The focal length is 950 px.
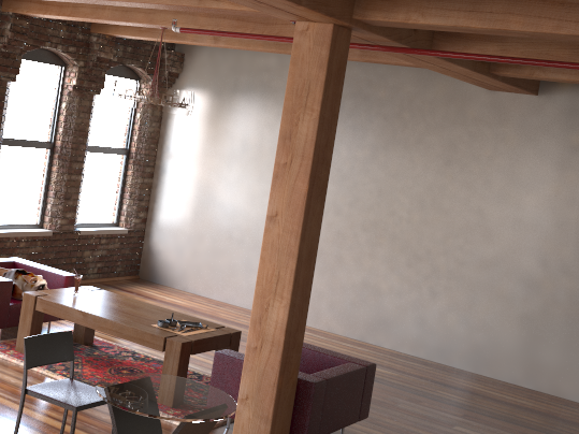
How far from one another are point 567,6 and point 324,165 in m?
1.90

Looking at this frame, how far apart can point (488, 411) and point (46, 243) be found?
5.36 meters

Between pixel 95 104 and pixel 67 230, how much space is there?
1638 mm

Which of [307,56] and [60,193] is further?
[60,193]

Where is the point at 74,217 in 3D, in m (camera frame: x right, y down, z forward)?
(-2.65, 0.01, 11.61)

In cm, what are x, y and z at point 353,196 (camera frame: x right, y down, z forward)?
(76, -25, 1145)

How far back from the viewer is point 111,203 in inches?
490

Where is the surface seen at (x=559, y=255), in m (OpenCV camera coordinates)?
(2.81, 0.39, 10.34)

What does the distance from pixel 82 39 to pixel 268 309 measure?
5.71 m

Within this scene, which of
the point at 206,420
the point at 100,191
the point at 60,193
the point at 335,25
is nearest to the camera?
the point at 206,420

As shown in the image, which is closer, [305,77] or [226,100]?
[305,77]

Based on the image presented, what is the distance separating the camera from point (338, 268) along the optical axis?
11.6m

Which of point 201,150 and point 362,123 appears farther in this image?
point 201,150

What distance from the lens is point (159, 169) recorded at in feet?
42.1

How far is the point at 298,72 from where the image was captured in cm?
649

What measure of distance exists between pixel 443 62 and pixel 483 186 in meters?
2.88

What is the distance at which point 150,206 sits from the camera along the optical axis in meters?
12.9

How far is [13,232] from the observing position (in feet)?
35.2

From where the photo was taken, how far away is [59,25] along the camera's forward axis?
1068 centimetres

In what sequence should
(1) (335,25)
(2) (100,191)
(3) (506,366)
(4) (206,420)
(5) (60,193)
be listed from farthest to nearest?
(2) (100,191), (5) (60,193), (3) (506,366), (1) (335,25), (4) (206,420)

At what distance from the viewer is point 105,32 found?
1105 centimetres

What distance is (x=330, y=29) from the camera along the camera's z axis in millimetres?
6375

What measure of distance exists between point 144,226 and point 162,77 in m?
2.04
